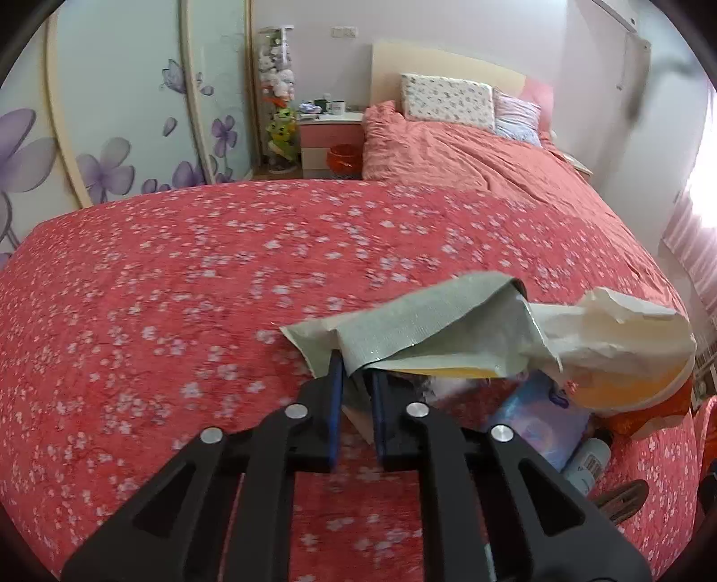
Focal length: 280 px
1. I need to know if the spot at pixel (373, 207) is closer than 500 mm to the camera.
Yes.
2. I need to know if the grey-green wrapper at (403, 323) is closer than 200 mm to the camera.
Yes.
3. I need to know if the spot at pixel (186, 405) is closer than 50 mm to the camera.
No.
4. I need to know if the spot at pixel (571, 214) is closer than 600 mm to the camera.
No.
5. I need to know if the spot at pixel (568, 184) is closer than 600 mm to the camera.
No.
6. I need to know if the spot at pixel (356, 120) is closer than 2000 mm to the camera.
Yes.
